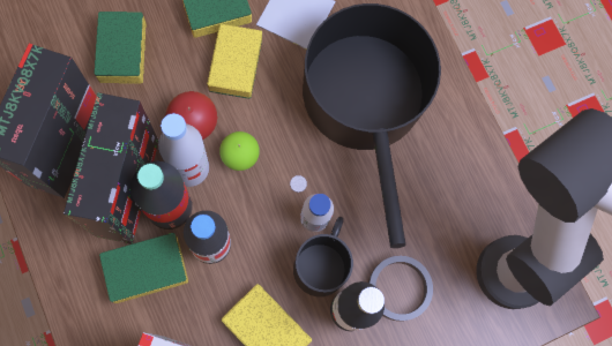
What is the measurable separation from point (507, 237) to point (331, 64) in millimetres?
381

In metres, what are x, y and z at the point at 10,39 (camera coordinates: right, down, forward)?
(-0.467, -0.211, 1.234)

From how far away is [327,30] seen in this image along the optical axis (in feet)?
3.898

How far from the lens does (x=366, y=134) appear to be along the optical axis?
112.8cm

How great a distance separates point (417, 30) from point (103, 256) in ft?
1.859

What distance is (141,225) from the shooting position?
118.1cm

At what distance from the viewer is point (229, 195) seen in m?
1.198

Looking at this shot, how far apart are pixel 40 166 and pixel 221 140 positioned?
0.936 feet

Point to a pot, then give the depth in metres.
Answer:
[371,87], 1.246 metres

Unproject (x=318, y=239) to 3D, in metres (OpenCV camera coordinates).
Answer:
(0.017, 0.094, 1.123)

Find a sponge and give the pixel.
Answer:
(143, 268)

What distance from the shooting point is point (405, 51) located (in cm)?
125.2

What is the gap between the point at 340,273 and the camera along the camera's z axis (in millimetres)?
1177

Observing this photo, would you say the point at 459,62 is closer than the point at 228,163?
No

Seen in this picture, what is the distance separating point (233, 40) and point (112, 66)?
0.621 feet

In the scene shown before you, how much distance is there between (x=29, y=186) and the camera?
1177 mm

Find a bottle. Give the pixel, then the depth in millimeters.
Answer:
[162, 195], 1014 millimeters

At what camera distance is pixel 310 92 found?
3.715 ft
